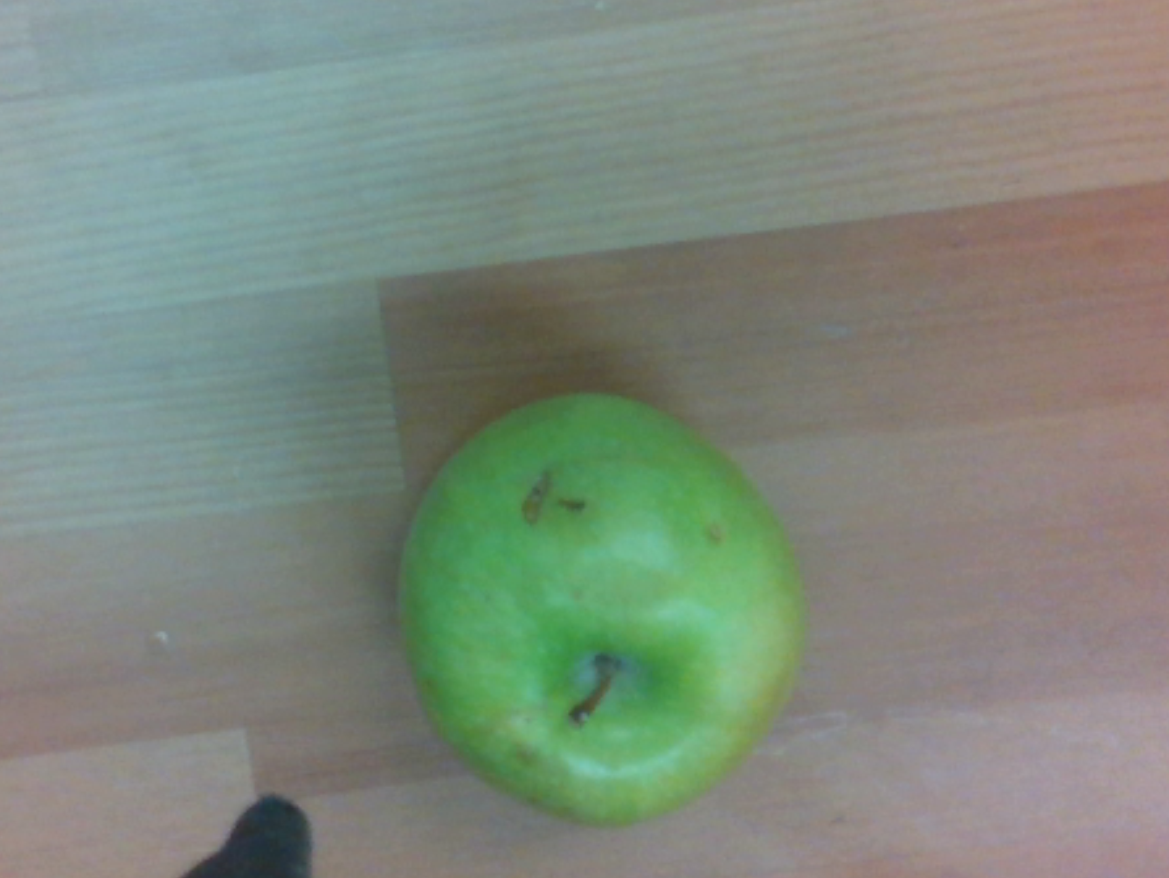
The span of the yellow-green apple from edge to edge is 6.6 centimetres.
The yellow-green apple appears at a camera distance of 24.8 centimetres.
